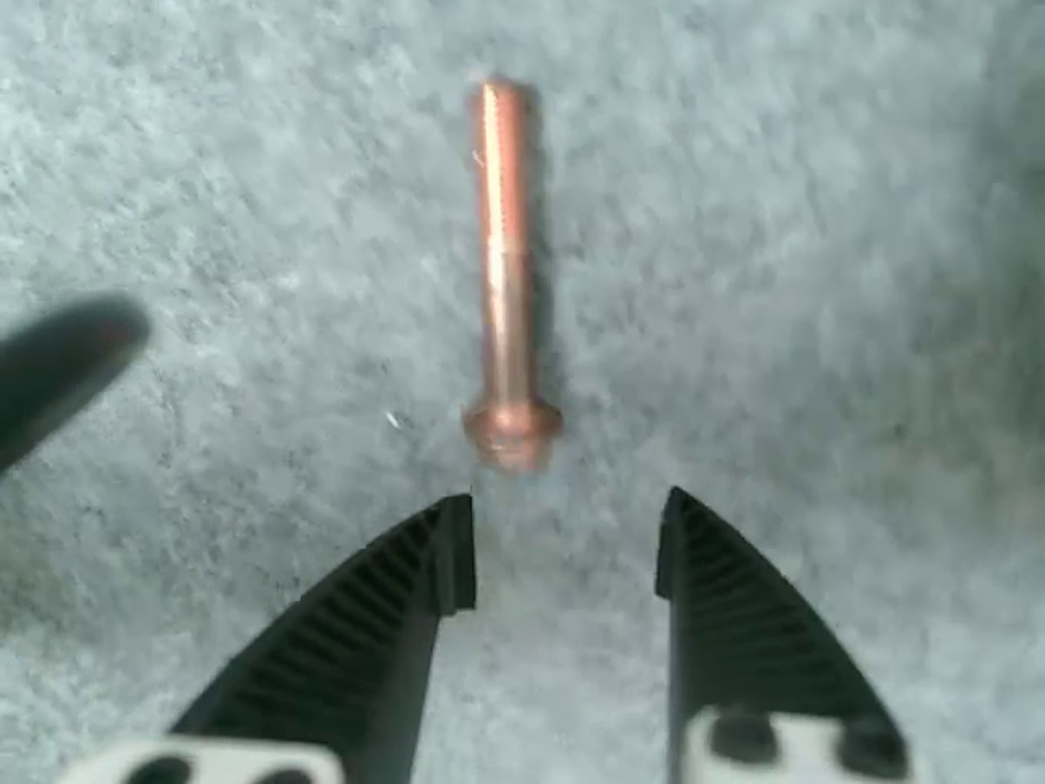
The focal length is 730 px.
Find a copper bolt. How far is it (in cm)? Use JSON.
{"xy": [503, 278], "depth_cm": 14.6}
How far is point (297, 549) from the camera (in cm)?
18.8
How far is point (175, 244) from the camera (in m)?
0.153
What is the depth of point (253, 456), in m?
0.175
